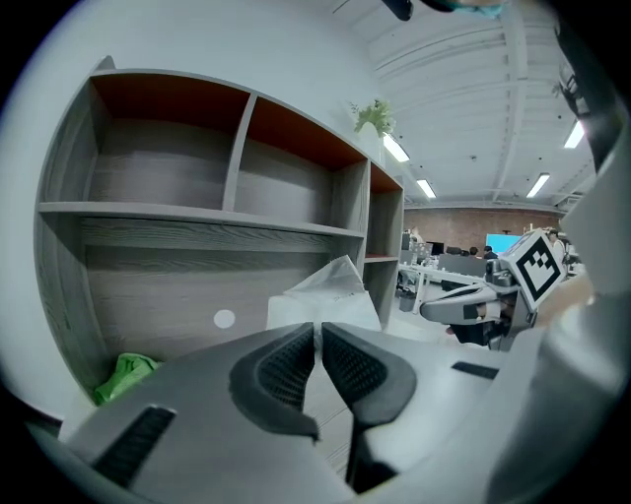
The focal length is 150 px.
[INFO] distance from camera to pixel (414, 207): 420.5 centimeters
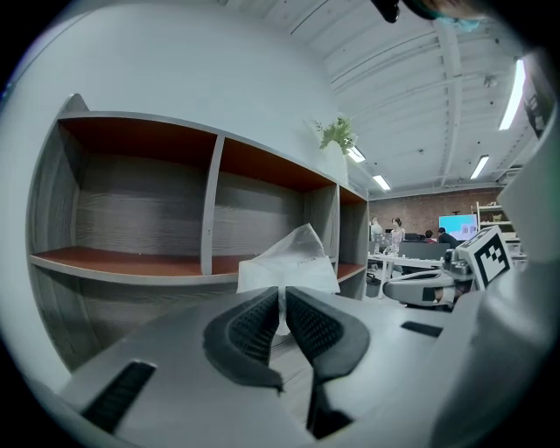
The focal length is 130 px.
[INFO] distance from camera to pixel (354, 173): 322.8 centimeters
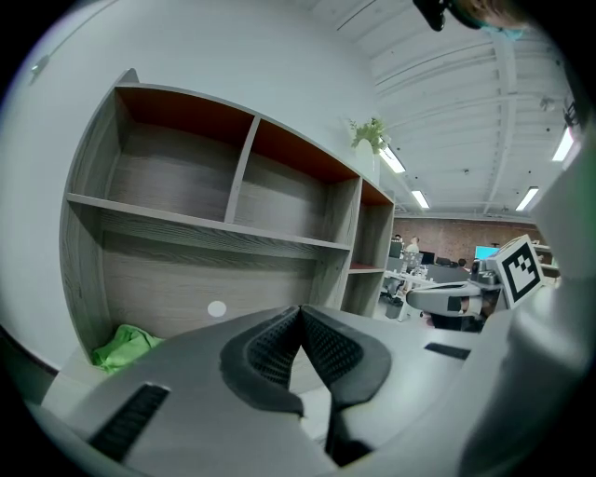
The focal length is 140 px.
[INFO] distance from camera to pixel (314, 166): 36.2 centimeters
